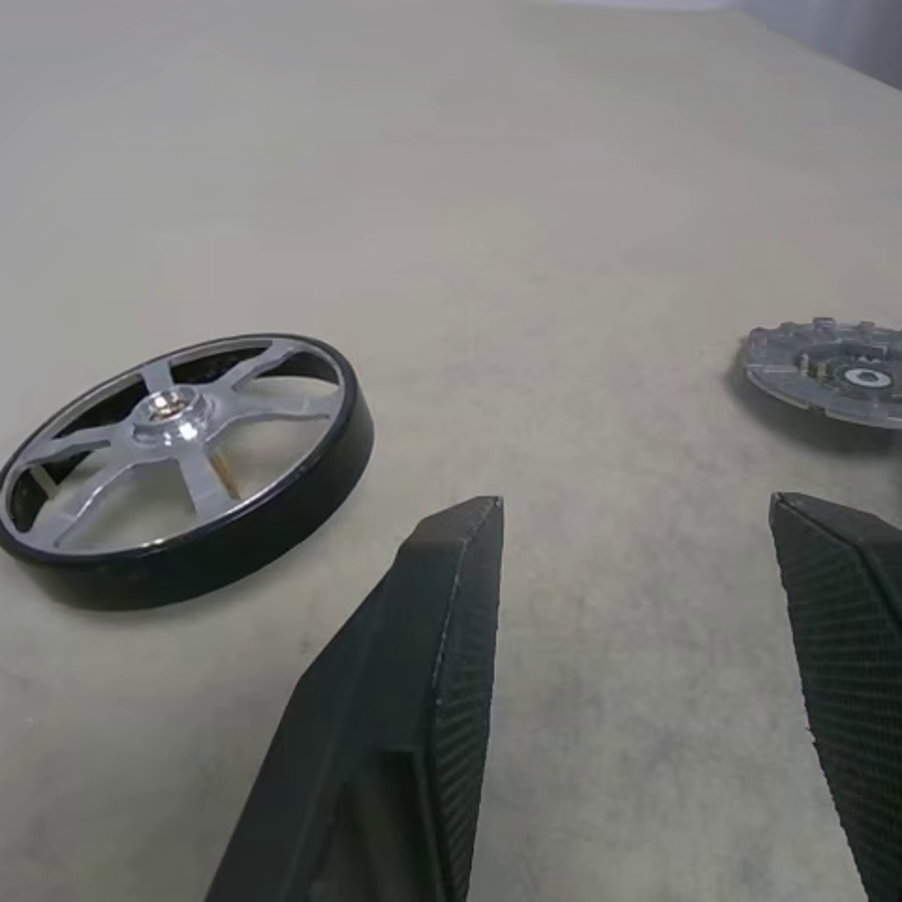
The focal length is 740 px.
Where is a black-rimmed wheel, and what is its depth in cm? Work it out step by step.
Position in the image: (156, 427)
Edges: (17, 557), (358, 386)
Apparent size = √((358 − 17)² + (557 − 386)²) = 381 px
True size ≈ 8.1 cm
Distance from the camera = focal length × true size / apparent size = 740 × 8.1 / 381 = 15.7 cm
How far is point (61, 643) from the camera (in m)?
0.16
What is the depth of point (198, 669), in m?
0.16
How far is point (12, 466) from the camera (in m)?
0.18
